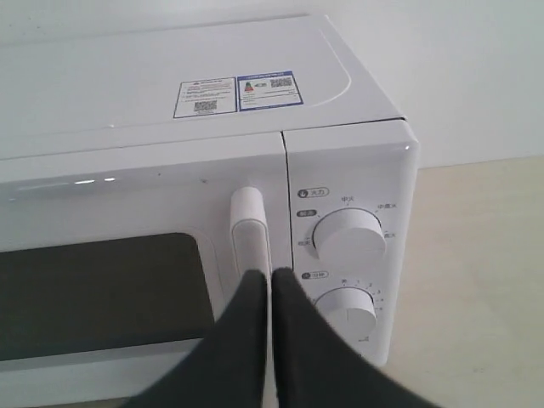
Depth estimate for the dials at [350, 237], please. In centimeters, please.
26.5cm
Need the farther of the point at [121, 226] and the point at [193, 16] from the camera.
The point at [193, 16]
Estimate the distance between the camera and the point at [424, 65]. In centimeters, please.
55.3cm
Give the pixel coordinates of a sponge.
Not in frame
